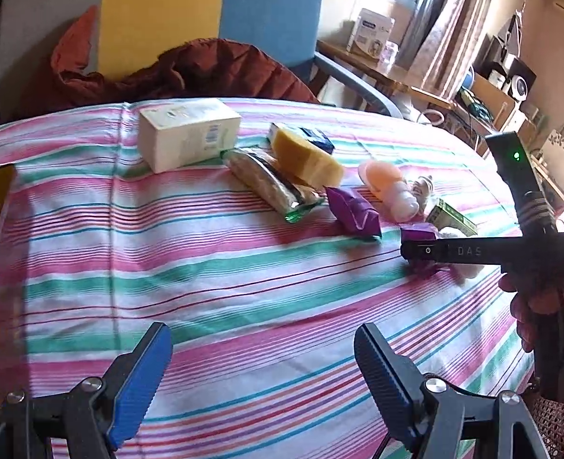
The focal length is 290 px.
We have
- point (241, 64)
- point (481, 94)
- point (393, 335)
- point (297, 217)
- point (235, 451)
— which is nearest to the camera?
point (235, 451)

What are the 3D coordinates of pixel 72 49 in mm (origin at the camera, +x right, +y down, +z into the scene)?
(-527, -481, 487)

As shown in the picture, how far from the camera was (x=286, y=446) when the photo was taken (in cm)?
13.1

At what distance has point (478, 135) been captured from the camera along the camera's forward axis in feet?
5.163

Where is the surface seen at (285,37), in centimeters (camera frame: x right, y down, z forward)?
(2.5, -67.8, 85.4)

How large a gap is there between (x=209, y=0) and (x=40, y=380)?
988 mm

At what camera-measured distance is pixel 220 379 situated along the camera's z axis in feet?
0.497

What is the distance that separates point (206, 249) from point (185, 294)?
0.043 m

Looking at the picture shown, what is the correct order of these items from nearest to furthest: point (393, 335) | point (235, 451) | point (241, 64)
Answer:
point (235, 451), point (393, 335), point (241, 64)

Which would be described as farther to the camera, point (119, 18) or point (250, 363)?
point (119, 18)

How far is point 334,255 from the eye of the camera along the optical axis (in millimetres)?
249

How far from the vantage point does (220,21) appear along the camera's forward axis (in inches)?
28.84

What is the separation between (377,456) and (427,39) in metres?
1.874

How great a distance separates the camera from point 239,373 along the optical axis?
157 millimetres

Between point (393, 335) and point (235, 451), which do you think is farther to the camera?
point (393, 335)

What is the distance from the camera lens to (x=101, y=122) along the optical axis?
30.9cm

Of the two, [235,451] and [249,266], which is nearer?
[235,451]

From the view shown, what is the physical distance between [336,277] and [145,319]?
0.495 ft

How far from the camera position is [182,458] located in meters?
0.114

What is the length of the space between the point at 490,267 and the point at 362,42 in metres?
1.167

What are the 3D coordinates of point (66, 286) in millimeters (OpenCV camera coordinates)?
(-152, 38, 159)

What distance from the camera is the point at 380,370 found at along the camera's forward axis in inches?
3.36

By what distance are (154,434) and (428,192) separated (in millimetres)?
357
